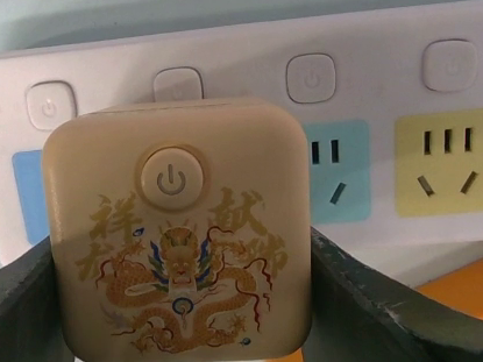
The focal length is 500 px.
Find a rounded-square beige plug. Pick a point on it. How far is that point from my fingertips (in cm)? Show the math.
Where the fingertips would meet: at (187, 230), depth: about 14.9 cm
Rounded-square beige plug: at (177, 229), depth: about 10.5 cm
Ahead = object depth - fingertip depth = 10.5 - 14.9 = -4.4 cm
Right of the fingertips: about -0.2 cm
Down from the fingertips: about -0.5 cm
Total distance = sqrt(ahead^2 + right^2 + down^2) = sqrt((-4.4)^2 + (-0.2)^2 + (-0.5)^2) = 4.4 cm
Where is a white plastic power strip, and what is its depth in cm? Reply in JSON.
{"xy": [437, 65], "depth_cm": 15.3}
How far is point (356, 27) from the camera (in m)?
0.152
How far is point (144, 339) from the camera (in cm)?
10.9
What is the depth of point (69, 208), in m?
0.105
